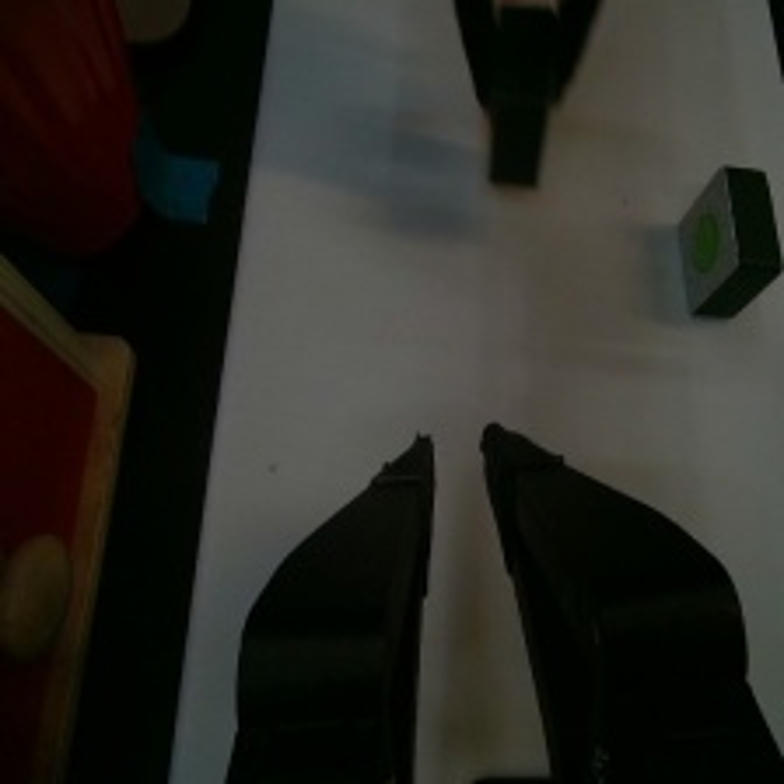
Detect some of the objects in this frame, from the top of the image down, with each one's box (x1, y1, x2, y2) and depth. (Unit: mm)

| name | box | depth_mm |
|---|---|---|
| blue tape | [133, 122, 220, 224] | 222 |
| green box | [679, 168, 784, 318] | 210 |
| green round object | [690, 210, 721, 273] | 226 |

